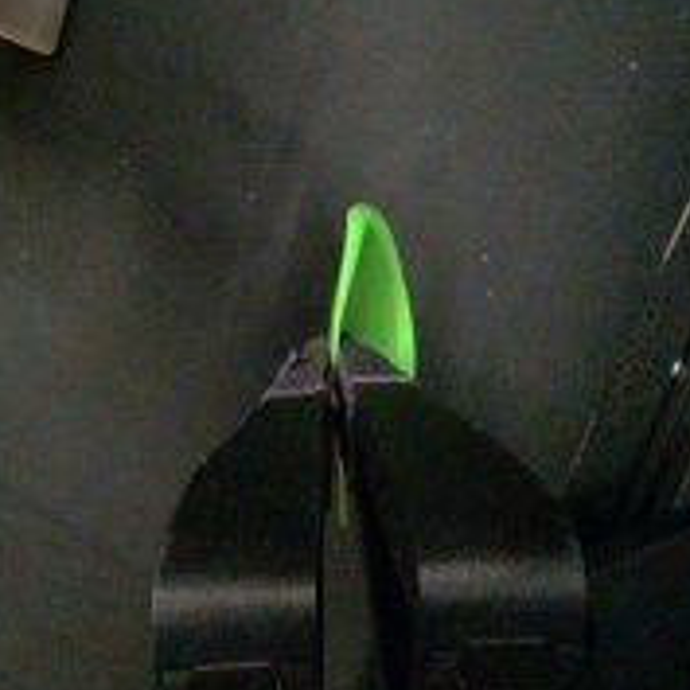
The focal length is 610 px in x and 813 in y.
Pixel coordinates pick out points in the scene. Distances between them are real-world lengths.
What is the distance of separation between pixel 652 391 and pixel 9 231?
0.675ft

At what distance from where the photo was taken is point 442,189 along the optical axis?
0.614 ft

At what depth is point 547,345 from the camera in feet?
0.638

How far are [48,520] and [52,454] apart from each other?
1.7 centimetres

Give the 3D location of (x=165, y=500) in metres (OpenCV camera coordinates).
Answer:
(-0.059, 0.038, 0.199)

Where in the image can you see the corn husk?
(372, 302)

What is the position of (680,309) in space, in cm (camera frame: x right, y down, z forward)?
(10.2, -0.8, 19.4)

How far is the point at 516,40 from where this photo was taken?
0.182 m

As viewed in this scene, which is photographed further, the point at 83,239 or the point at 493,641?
the point at 83,239

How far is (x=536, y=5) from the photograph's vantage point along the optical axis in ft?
0.593

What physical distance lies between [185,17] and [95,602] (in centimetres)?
14.6

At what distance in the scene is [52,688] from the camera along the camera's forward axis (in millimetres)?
207

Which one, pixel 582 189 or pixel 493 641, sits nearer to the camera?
pixel 493 641

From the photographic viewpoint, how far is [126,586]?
20.3cm

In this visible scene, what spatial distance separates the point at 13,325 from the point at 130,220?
47 millimetres

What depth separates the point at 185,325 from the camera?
0.628 ft

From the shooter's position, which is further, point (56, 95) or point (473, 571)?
point (56, 95)

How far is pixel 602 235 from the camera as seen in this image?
0.624 ft
